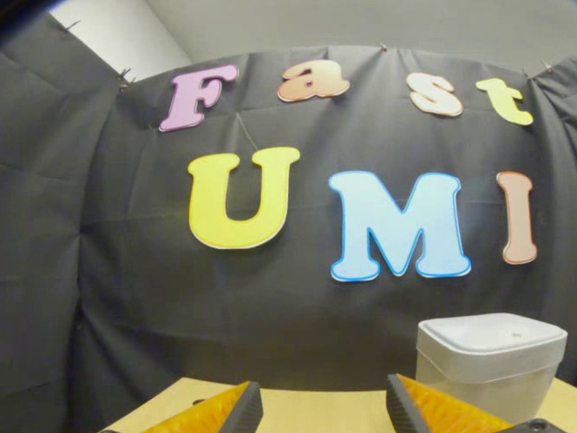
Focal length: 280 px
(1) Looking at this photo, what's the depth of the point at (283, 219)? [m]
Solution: About 0.840 m.
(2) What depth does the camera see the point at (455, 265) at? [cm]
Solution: About 70.9 cm.
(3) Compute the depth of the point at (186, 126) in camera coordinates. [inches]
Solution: About 40.1 in.
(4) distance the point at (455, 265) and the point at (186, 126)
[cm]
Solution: About 111.9 cm.
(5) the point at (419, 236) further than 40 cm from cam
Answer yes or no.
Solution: Yes.
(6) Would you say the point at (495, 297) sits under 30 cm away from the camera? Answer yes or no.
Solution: No.
